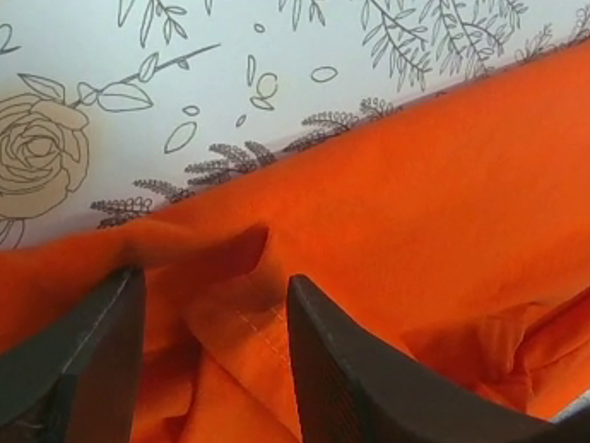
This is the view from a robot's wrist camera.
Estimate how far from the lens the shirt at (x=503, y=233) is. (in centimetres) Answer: Approx. 23.9 centimetres
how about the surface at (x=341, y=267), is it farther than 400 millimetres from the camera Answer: Nope
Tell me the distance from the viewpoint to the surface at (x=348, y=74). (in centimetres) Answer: Approx. 16.5 centimetres
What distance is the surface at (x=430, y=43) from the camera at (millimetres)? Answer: Approx. 178 millimetres
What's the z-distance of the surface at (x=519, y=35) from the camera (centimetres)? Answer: Approx. 20.1 centimetres
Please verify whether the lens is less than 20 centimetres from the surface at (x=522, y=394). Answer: Nope
